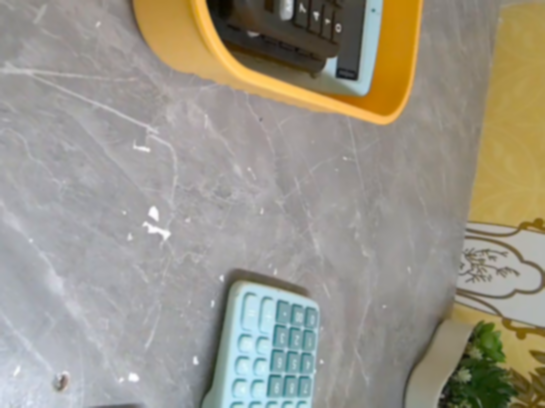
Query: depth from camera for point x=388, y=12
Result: Approx. 38.8 centimetres.
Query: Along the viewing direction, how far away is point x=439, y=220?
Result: Approx. 68.2 centimetres.
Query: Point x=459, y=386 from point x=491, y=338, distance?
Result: Approx. 8.3 centimetres.
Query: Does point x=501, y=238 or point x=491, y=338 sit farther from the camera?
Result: Point x=501, y=238.
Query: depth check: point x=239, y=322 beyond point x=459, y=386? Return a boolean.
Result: False
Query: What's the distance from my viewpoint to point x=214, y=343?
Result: Approx. 34.0 centimetres.
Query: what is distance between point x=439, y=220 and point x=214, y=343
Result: Approx. 43.0 centimetres.
